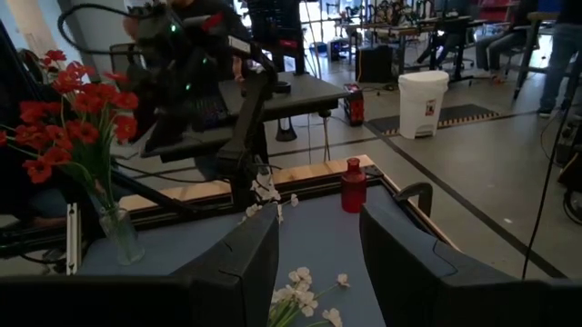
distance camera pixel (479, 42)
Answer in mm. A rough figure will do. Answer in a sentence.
Relative to the camera, pixel (479, 42) sits at a depth of 4428 millimeters.
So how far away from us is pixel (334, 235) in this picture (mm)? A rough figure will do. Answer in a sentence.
The distance from the camera to pixel (334, 235) is 636 millimeters.
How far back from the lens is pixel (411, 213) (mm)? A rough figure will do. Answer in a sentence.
The depth at pixel (411, 213) is 658 millimeters.
